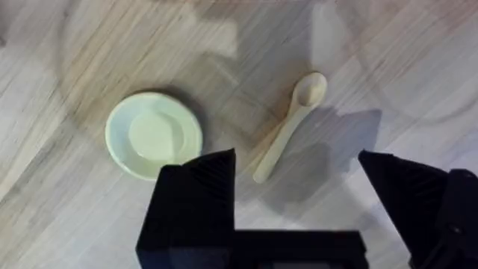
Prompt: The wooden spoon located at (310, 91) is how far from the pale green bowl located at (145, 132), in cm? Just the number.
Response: 14.4

